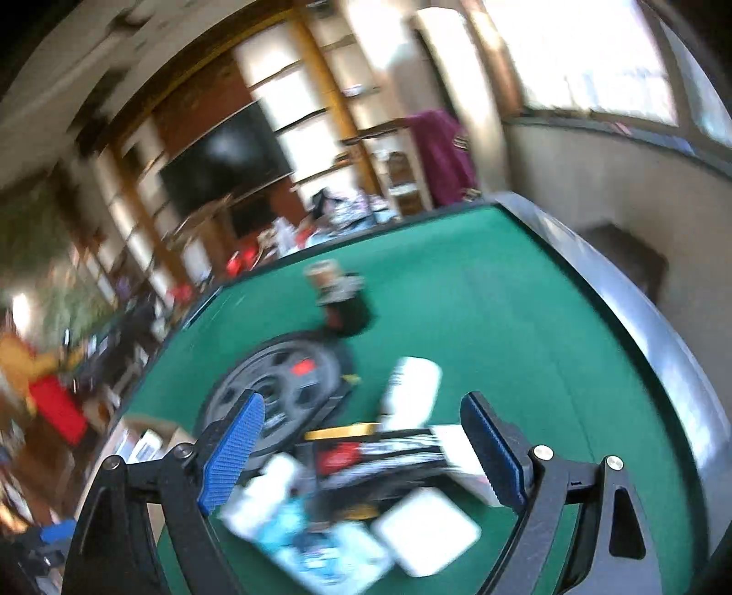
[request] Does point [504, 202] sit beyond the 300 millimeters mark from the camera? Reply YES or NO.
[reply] YES.
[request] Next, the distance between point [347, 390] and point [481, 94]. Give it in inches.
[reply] 74.4
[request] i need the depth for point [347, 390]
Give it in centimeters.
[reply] 28.0
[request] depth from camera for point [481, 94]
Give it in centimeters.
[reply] 122.3
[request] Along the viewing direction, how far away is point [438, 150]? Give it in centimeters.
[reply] 94.5
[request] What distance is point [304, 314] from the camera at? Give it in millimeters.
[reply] 435
